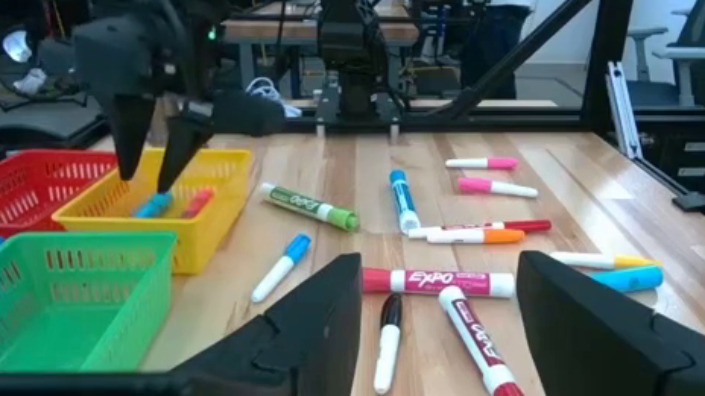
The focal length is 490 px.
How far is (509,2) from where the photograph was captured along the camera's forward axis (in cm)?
186.2

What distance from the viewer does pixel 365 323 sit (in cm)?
35.0

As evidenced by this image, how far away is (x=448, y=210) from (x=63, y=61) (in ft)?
1.17

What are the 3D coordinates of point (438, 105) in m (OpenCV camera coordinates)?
(0.141, -0.151, 0.792)

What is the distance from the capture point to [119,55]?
13.22 inches

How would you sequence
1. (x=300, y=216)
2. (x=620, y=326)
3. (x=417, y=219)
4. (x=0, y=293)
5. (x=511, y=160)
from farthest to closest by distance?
(x=511, y=160) > (x=300, y=216) > (x=417, y=219) > (x=0, y=293) > (x=620, y=326)

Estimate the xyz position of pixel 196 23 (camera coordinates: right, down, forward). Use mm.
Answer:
(-111, -126, 363)

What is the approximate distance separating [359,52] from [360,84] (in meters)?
0.06

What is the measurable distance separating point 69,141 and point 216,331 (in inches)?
17.07

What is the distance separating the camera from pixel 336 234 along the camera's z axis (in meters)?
0.47

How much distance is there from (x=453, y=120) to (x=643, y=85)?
1987mm

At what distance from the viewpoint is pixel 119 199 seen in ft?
1.53

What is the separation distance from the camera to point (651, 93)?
2.10 metres

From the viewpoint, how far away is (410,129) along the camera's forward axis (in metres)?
0.73

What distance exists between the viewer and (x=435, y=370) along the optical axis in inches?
12.10

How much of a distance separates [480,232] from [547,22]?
38.1 centimetres

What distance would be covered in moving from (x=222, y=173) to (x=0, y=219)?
199mm

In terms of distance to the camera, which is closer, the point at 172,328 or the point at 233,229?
the point at 172,328

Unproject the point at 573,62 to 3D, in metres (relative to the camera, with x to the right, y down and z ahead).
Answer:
(2.210, -1.353, 4.696)

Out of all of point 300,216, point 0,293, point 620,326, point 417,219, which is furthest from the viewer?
point 300,216

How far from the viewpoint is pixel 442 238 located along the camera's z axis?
442mm

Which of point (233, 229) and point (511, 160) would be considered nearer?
point (233, 229)

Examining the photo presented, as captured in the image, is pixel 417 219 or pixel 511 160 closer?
pixel 417 219
